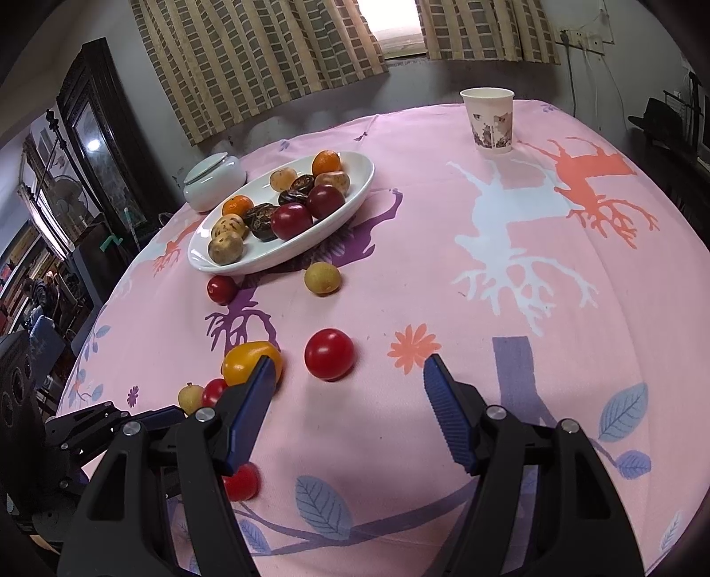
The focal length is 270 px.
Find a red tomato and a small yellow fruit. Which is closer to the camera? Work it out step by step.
Red tomato: at (329, 355), depth ≈ 15.6 cm
Small yellow fruit: at (324, 279), depth ≈ 21.0 cm
Compare the depths: 15.6 < 21.0
Answer: red tomato
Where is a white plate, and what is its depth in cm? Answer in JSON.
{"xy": [260, 261], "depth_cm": 22.6}
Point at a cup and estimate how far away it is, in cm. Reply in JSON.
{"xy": [489, 107], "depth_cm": 24.0}
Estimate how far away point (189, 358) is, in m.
0.223
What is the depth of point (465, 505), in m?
0.094
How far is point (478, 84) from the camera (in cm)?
69.8
